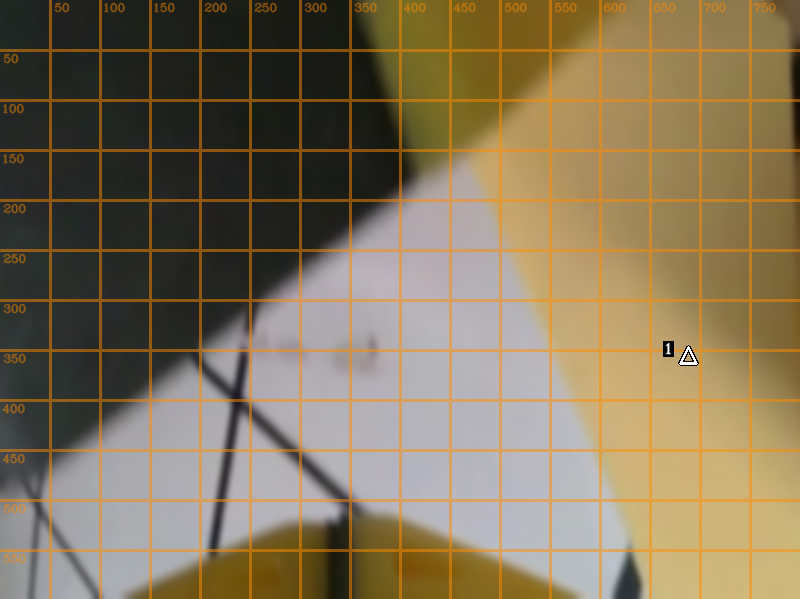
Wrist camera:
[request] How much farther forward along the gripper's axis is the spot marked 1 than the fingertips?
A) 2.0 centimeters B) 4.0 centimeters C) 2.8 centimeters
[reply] B) 4.0 centimeters
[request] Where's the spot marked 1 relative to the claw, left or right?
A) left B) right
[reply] B) right
